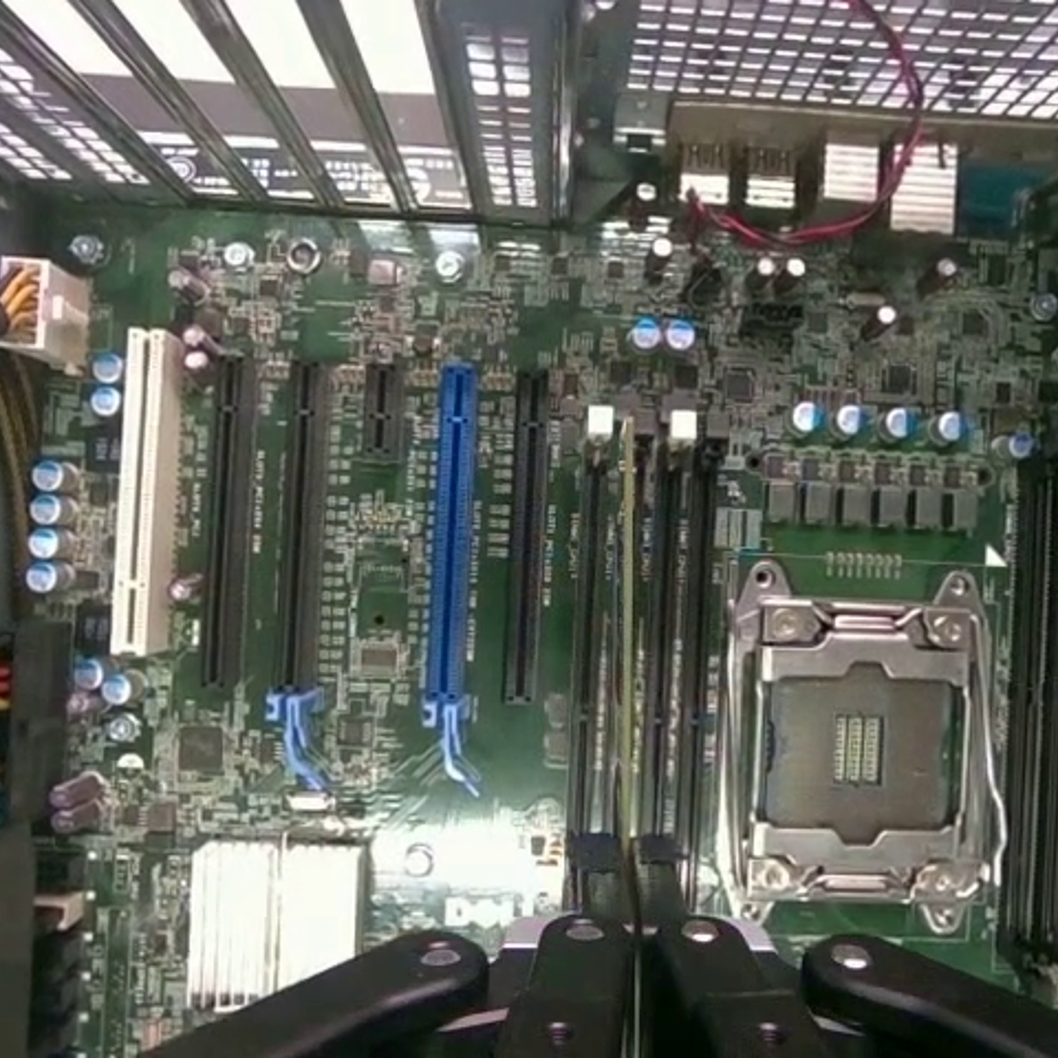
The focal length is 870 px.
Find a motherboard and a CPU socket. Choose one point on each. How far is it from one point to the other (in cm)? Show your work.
Motherboard: at (468, 549), depth: about 24.0 cm
CPU socket: at (860, 794), depth: about 24.2 cm
Gap across the image: about 12.9 cm
Depth gap = 24.2 - 24.0 = 0.2 cm
Straight-line distance = sqrt(gap across the image^2 + depth gap^2) = sqrt(12.9^2 + 0.2^2) = 12.9 cm
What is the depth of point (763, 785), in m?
0.241
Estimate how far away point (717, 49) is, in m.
0.188
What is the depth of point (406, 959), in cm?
9.9
